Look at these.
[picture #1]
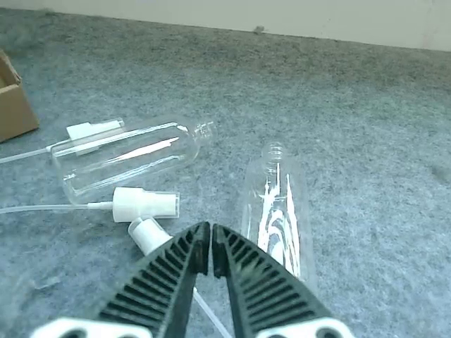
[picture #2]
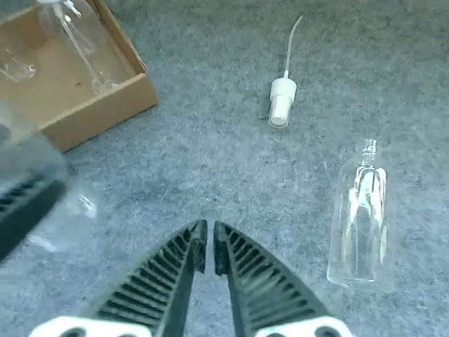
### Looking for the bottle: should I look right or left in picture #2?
right

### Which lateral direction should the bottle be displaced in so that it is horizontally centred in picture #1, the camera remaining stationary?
right

